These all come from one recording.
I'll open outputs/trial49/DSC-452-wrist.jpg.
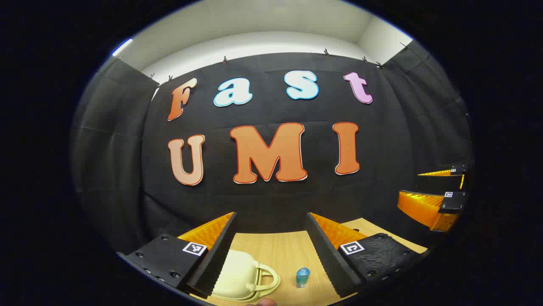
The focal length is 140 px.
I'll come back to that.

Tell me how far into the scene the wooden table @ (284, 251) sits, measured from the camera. 21 inches.
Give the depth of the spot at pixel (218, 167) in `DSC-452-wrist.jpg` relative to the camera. 28 inches.
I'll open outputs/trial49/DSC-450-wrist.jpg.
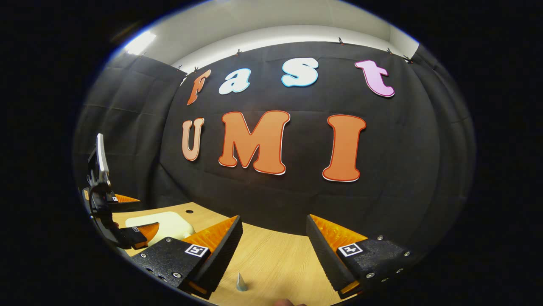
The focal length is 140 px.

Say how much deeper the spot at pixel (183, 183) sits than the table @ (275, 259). 16 inches.
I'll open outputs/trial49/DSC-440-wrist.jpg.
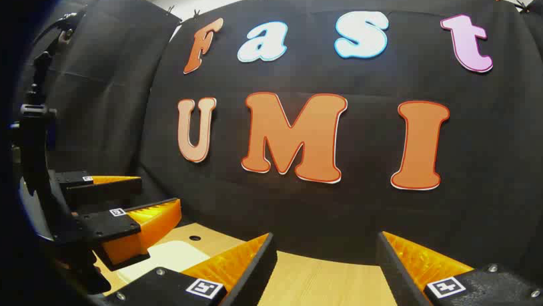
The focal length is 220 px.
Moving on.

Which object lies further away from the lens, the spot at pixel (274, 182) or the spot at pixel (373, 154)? The spot at pixel (274, 182).
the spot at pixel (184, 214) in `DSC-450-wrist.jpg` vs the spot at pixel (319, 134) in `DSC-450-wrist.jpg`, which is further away The spot at pixel (184, 214) in `DSC-450-wrist.jpg`.
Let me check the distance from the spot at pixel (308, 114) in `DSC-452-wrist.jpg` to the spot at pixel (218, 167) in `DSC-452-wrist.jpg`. 23 inches.
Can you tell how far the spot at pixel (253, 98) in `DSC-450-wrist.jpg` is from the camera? 24 inches.
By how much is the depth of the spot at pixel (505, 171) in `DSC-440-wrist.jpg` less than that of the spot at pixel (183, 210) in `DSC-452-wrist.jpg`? 15 inches.
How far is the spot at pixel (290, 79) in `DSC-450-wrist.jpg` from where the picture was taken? 21 inches.
